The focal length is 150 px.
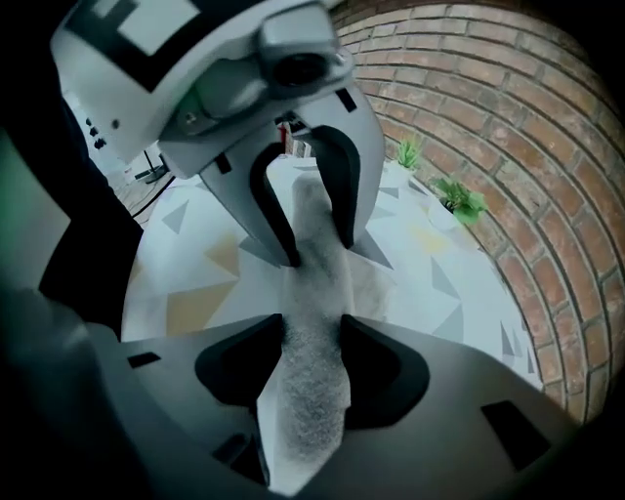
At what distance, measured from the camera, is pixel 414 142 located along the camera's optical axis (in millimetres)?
304

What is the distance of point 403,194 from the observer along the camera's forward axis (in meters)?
0.287

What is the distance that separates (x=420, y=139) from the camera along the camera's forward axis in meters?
0.286

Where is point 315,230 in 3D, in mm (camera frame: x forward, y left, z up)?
(133, -2, 15)

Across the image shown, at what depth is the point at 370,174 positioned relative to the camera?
0.085 metres

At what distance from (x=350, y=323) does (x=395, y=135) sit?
0.524 m

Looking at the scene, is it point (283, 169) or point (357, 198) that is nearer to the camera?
point (357, 198)

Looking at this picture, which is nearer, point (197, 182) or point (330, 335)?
point (330, 335)

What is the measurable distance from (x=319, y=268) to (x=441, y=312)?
0.543 ft

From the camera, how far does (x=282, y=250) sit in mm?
105

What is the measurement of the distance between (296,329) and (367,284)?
92 mm

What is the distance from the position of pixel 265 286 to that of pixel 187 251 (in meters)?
0.113

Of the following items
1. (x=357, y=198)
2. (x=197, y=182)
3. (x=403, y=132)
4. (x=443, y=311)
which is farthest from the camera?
(x=403, y=132)

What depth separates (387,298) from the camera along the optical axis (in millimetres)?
145

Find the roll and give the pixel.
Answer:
(307,392)

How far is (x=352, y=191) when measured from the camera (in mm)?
92

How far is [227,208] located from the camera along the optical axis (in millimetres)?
79

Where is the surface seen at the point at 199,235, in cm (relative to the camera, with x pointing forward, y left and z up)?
(16.5, 14.9, 1.5)
